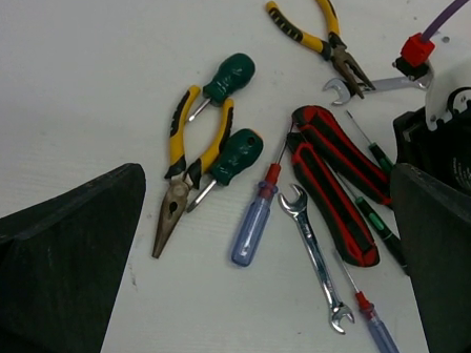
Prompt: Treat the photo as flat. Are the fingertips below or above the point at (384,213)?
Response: Above

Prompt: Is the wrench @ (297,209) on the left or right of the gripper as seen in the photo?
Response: Right

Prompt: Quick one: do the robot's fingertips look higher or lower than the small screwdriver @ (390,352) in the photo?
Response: Higher

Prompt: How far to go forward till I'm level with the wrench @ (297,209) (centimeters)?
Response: 11 cm

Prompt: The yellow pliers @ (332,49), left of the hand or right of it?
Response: Right

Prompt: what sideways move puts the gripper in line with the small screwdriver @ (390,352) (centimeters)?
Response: Right 11 cm

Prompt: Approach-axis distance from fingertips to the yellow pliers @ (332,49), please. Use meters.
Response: 0.29 m

